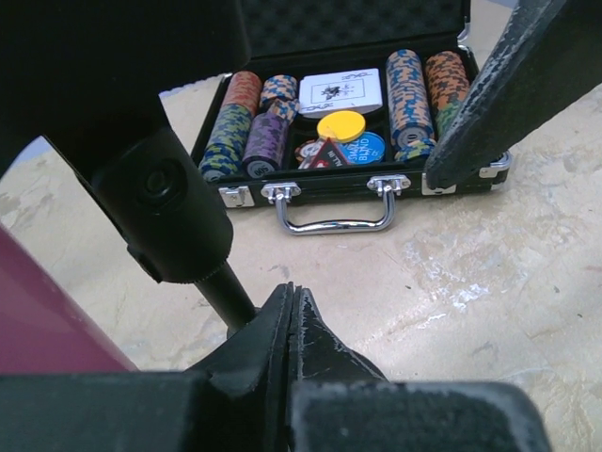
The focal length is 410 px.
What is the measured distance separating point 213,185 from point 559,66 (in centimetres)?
31.2

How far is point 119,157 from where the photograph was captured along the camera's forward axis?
0.077 m

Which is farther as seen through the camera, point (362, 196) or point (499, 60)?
point (362, 196)

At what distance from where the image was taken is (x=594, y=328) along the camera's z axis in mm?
264

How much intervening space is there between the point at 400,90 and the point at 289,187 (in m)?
0.156

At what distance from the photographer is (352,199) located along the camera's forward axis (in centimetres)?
38.1

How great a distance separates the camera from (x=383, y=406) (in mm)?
32

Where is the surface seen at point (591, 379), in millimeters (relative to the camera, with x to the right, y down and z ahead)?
(183, 97, 244)

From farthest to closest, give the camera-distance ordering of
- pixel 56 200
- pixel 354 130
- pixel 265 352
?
1. pixel 56 200
2. pixel 354 130
3. pixel 265 352

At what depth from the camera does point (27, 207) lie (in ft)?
1.565

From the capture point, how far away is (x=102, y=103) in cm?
6.5

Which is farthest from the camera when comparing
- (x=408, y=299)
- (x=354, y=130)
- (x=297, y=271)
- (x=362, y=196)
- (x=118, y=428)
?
(x=354, y=130)

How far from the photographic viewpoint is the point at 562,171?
0.355m

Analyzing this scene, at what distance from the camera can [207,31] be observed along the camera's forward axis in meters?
0.065

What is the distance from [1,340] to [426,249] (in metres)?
0.300

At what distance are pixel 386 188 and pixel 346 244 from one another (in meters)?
0.058

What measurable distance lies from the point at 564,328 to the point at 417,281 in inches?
4.11

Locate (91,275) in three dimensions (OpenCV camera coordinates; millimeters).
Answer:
(-198, 47, 387)

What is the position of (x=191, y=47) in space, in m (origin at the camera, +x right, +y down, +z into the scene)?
(-0.018, -0.029, 0.066)

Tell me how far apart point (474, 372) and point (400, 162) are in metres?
0.174

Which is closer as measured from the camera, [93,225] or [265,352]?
[265,352]

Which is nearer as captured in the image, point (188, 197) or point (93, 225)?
point (188, 197)

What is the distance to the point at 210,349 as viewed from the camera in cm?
31.2
